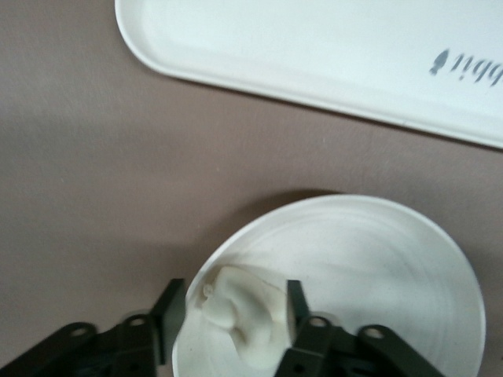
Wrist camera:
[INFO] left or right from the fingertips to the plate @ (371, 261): Right
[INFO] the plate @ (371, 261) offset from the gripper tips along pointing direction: 0.023 metres
